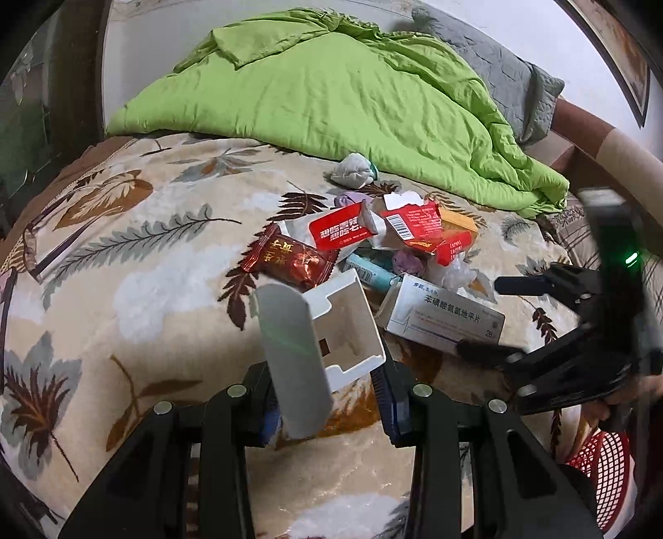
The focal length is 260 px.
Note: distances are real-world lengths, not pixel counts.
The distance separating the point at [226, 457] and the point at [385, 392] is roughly 0.056 m.
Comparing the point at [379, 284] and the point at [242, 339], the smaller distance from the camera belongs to the point at [242, 339].
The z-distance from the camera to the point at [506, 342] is 0.225 m.
